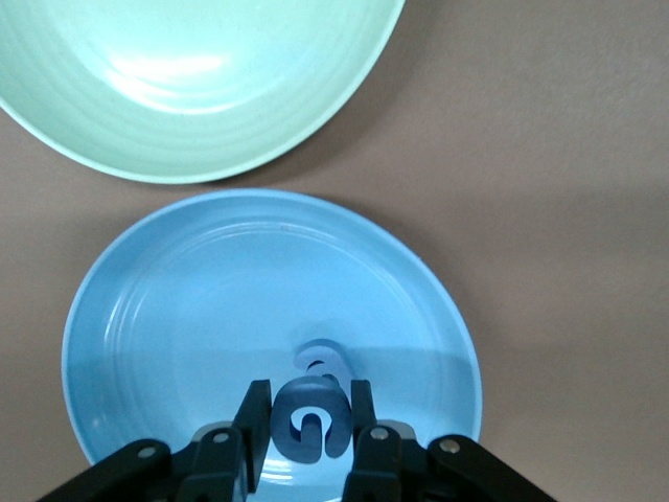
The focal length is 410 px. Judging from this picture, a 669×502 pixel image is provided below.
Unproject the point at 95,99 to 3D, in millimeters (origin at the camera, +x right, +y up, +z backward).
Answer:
(-117, 74, -195)

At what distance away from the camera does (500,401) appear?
8.31 inches

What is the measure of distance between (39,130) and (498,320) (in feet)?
0.760

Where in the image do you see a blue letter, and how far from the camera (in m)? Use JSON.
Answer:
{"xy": [309, 416], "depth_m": 0.142}

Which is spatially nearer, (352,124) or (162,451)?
(162,451)

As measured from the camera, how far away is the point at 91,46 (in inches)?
7.68

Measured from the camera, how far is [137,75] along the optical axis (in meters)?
0.196

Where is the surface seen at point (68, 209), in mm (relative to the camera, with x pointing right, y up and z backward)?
(-145, 23, -217)

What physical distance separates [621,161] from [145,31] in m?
0.229

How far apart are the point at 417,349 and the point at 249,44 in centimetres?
16.7

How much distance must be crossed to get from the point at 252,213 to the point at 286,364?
0.275 ft

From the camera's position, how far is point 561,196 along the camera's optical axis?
0.612ft

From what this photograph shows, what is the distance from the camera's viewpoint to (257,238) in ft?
0.653

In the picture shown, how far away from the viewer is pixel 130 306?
0.211 m

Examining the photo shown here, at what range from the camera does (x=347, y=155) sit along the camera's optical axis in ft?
0.634

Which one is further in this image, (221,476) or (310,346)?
(310,346)

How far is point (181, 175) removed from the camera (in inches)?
6.98

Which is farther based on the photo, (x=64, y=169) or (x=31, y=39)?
(x=64, y=169)
